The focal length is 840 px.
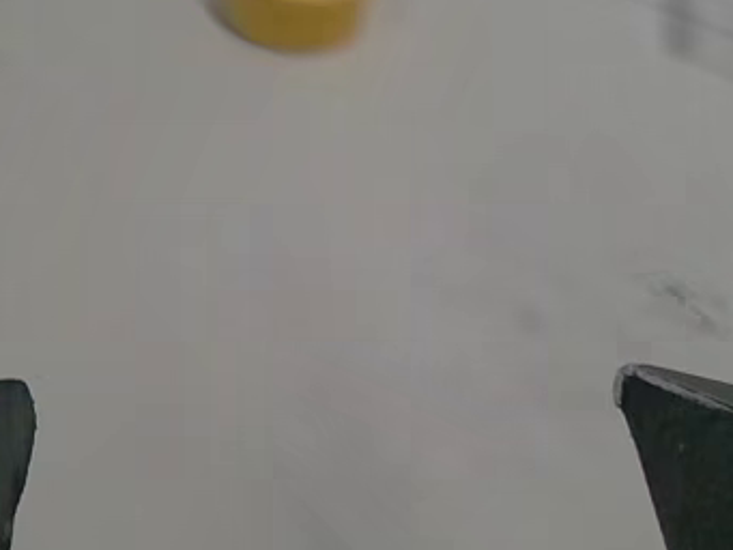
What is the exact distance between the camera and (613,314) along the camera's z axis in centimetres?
20.1

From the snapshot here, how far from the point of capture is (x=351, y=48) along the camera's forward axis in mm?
239

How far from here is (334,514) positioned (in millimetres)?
150

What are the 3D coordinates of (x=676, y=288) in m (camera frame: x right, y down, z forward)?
(0.074, 0.004, 0.210)

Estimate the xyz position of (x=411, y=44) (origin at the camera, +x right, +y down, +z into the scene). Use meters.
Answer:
(0.012, -0.065, 0.244)

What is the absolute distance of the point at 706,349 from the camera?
0.199 meters

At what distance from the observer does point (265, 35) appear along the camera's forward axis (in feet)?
0.768

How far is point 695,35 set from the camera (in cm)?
27.1

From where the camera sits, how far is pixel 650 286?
208 mm

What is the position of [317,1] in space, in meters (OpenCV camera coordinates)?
(-0.014, -0.075, 0.233)

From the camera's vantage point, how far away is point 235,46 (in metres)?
0.231

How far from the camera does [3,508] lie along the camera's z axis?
0.277ft
